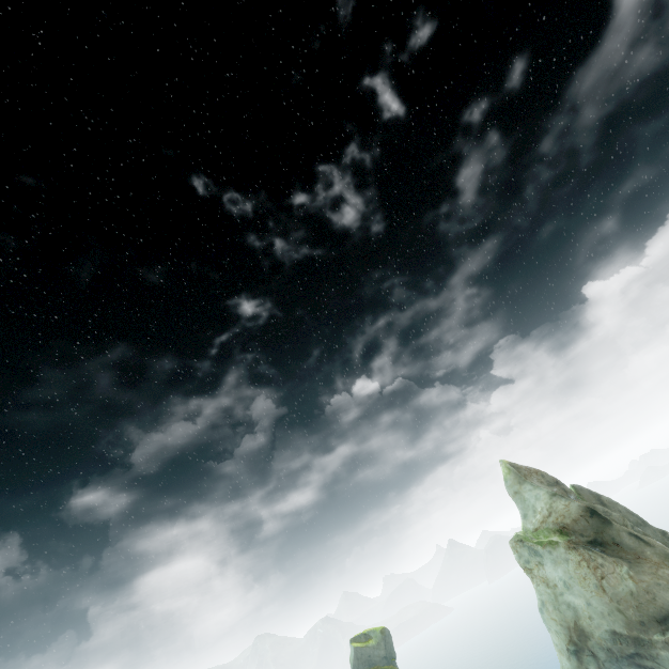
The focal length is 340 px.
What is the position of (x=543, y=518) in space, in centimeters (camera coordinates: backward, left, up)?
(-3369, -2086, -1855)

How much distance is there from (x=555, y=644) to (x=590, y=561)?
26.5 ft

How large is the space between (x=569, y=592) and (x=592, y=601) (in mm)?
1776

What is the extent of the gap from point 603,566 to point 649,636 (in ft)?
15.1

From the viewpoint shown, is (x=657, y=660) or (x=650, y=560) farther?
(x=650, y=560)

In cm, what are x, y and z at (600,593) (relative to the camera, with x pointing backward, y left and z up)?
(-2820, -2225, -2183)

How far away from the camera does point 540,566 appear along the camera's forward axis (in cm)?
3214

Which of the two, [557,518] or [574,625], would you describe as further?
[557,518]

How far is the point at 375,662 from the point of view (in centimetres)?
5150

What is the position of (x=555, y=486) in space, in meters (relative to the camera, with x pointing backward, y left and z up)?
(-37.49, -24.50, -17.08)

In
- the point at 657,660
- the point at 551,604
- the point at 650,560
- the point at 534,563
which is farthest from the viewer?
the point at 534,563

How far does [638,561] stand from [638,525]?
14.1 m

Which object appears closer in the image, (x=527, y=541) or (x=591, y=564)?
(x=591, y=564)

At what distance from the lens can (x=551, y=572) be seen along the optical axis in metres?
31.3

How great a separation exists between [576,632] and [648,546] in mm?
9537

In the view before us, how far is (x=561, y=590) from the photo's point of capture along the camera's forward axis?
30201 millimetres

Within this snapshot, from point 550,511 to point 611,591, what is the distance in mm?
6907

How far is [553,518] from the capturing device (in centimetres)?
3303

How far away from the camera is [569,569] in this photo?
30290 millimetres

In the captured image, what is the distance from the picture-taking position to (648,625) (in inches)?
1026

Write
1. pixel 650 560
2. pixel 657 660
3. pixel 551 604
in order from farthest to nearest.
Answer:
pixel 551 604
pixel 650 560
pixel 657 660

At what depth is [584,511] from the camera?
105 ft

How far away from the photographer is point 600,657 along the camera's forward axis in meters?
27.2
